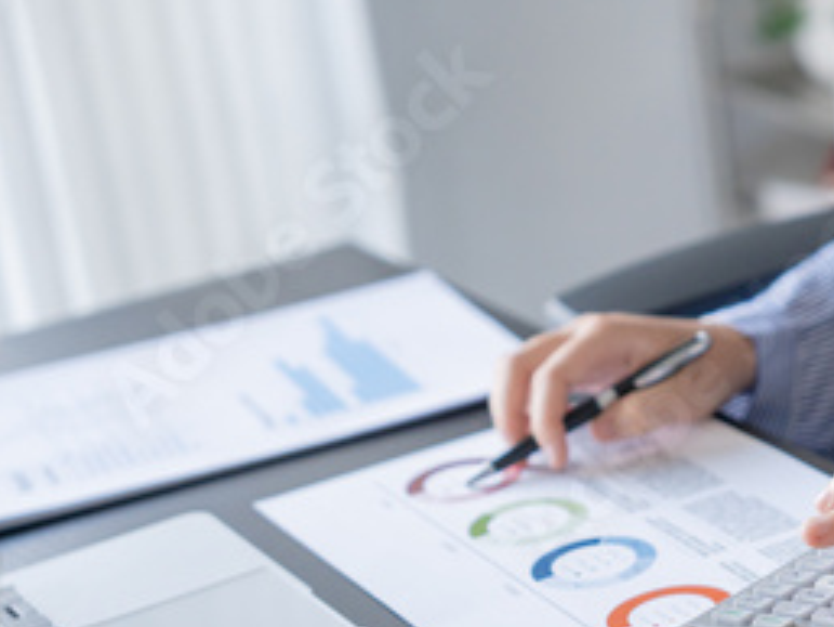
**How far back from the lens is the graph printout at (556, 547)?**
1.33 metres.

